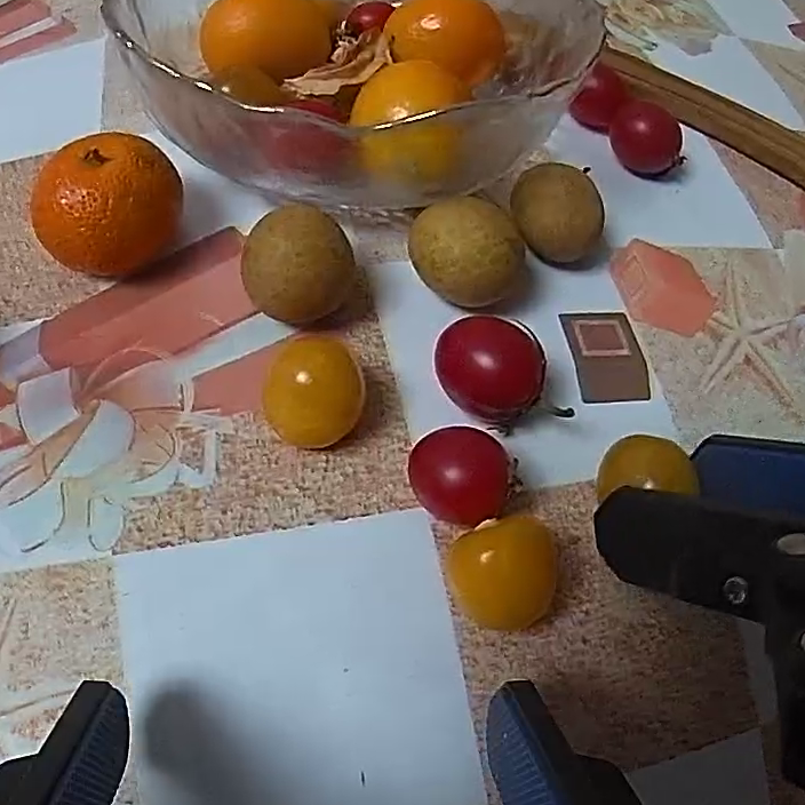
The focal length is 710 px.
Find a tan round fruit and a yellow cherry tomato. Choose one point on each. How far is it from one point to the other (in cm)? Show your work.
Tan round fruit: pixel (296, 253), depth ≈ 14.1 cm
Yellow cherry tomato: pixel (500, 567), depth ≈ 12.5 cm
Offset in the image plane ≈ 7.4 cm
Depth offset = 14.1 - 12.5 = 1.6 cm
Total distance = sqrt(offset in the image plane^2 + depth offset^2) = sqrt(7.4^2 + 1.6^2) = 7.6 cm
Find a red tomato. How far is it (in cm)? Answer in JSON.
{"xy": [645, 138], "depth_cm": 16.6}
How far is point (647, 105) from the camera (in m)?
0.165
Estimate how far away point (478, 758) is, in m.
0.129
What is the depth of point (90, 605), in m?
0.139
